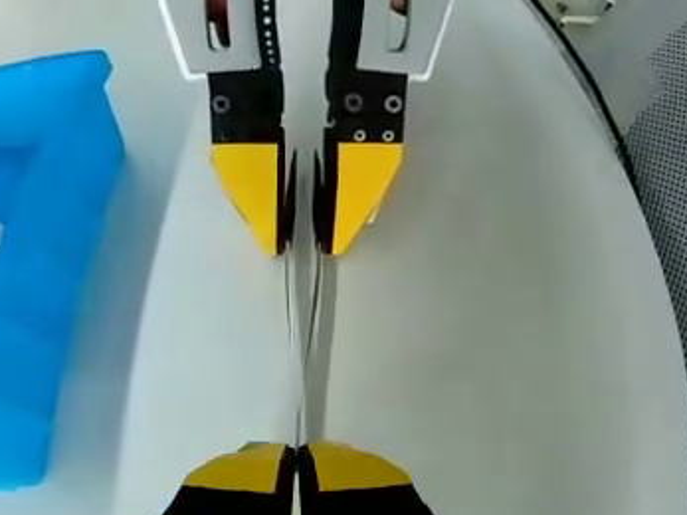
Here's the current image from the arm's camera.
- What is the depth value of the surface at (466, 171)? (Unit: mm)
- 187mm
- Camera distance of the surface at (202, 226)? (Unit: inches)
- 6.2in
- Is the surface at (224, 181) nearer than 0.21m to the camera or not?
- Yep
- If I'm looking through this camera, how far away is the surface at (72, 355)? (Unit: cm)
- 12.5cm
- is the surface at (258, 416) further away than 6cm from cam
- Yep
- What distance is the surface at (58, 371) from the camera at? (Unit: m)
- 0.117m
